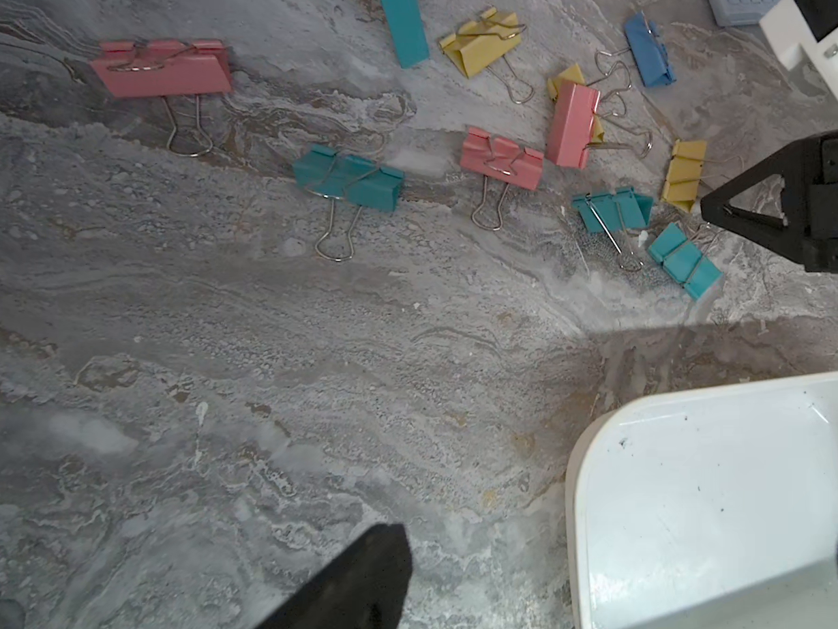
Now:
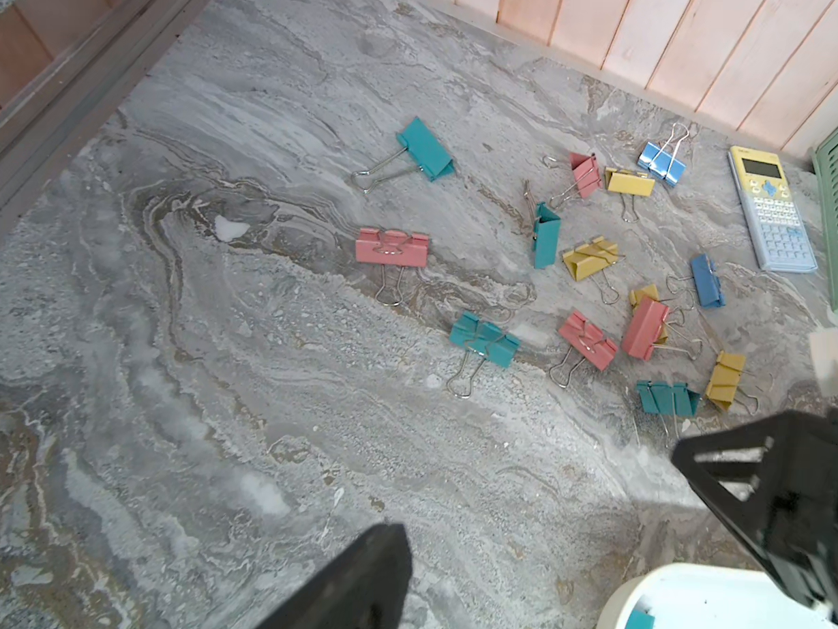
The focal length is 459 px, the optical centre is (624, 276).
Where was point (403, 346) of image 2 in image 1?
[235, 208]
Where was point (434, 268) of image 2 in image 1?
[248, 91]
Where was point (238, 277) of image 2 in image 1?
out of view
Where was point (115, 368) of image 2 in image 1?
out of view
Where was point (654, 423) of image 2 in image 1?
[603, 243]
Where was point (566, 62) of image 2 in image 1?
out of view
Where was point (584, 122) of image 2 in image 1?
out of view
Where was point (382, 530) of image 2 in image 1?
on the gripper
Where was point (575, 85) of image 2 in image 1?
out of view
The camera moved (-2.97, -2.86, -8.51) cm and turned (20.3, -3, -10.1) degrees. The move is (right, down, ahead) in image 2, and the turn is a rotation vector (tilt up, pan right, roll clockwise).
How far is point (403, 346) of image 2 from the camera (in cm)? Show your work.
In image 1: (235, 208)
Lens distortion: small
With the camera's turn undone = (235, 208) rotated by (-20.3, 3, 10.1) degrees = (282, 309)
Parallax in x = 282 - 403 = -121 px
Pixels from centre = 282 - 624 = -342 px
Depth = (focal length * move right - pixels from centre * move ahead) / parallax = (459 * (-2.97) - (-342) * (-8.51)) / (-121) = (-1363.23 - 2910.42) / (-121) = -4273.65 / (-121) = 35.3 cm
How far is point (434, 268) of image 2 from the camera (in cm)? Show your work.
In image 1: (248, 91)
Lens distortion: small, but non-square pixels can throw off triangulation
Depth ≈ 38.1 cm
